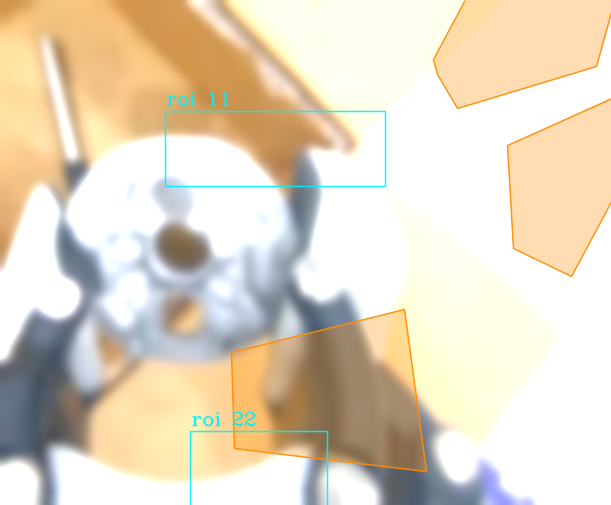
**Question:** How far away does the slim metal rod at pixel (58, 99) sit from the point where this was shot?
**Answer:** Close to 0.306 m.

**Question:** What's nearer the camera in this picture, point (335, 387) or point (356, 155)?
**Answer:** point (335, 387)

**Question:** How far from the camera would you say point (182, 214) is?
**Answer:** 0.100 m or so.

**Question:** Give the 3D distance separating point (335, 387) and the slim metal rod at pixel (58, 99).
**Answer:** Close to 0.327 m.

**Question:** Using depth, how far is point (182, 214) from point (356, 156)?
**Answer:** approx 0.143 m

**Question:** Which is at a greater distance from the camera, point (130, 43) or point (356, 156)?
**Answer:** The more distant is point (130, 43).

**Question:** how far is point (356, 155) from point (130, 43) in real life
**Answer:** About 0.224 m apart.

